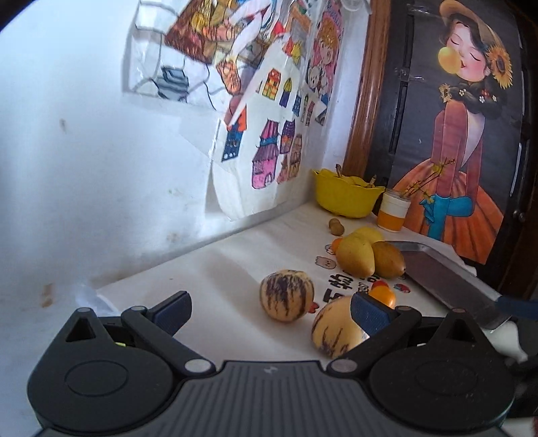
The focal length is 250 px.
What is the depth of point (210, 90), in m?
0.222
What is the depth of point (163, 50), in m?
0.148
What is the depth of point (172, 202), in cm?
23.4
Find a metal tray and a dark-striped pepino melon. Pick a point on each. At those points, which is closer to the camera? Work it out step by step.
Metal tray: pixel (445, 279), depth ≈ 37.7 cm
Dark-striped pepino melon: pixel (286, 291), depth ≈ 19.6 cm
Compare the depths: 19.6 < 37.7
Closer: dark-striped pepino melon
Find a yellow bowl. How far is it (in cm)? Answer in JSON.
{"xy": [346, 196], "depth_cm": 59.6}
